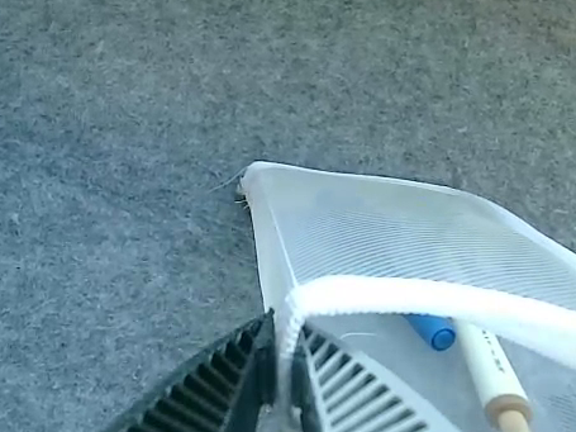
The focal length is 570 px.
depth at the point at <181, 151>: 31.7cm
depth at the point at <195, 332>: 28.4cm
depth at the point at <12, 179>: 30.2cm
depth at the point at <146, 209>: 30.3cm
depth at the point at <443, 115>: 34.1cm
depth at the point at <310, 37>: 35.0cm
